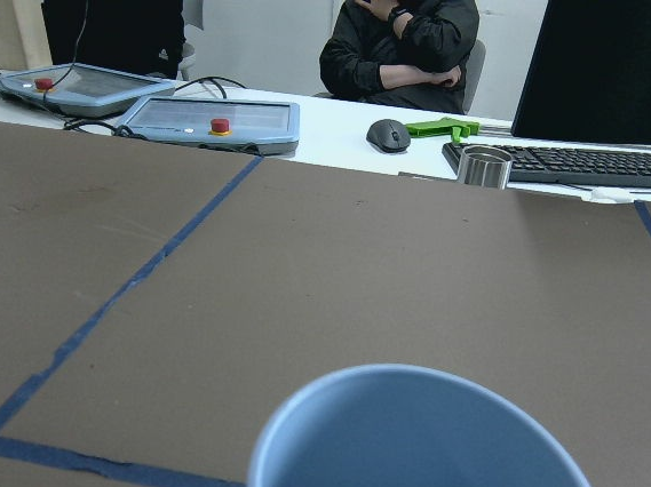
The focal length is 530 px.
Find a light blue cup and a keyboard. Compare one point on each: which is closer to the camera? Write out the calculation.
Light blue cup: pixel (384, 456), depth: about 15.1 cm
Keyboard: pixel (537, 165), depth: about 88.0 cm
Comparison: 15.1 < 88.0
Closer: light blue cup
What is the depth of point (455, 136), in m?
1.010
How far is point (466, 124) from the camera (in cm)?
106.1
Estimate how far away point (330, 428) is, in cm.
14.2
